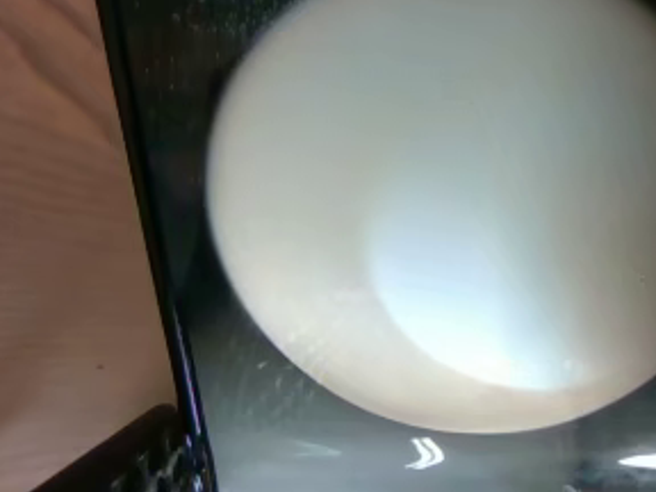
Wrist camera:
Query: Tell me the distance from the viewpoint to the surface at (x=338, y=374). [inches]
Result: 3.5
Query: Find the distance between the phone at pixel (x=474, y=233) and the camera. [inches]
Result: 3.0
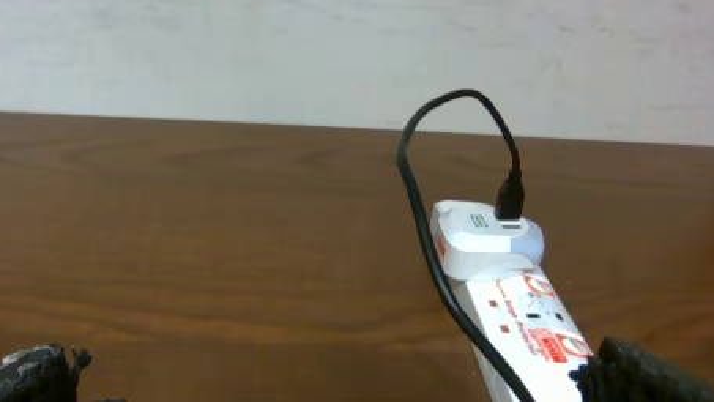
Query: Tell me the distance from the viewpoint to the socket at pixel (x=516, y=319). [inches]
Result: 12.5
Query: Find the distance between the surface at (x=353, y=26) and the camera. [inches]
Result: 22.2
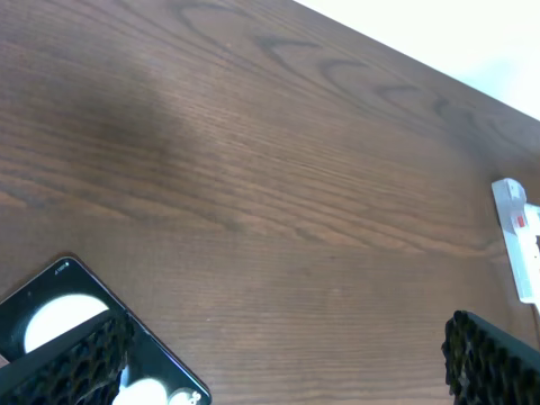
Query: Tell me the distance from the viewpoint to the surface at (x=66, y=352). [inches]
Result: 2.9
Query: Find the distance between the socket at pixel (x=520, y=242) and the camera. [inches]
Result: 22.0
